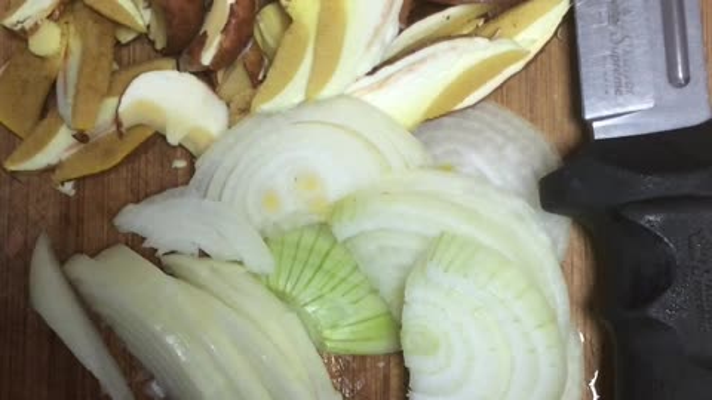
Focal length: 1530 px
**Question:** Could you tell me how long the sliced onion located at <304, 160> is in the real world?
**Answer:** 7.5 cm

**Question:** Please report the distance between the lens and the sliced onion located at <304, 160>.
**Answer:** 51.4 cm

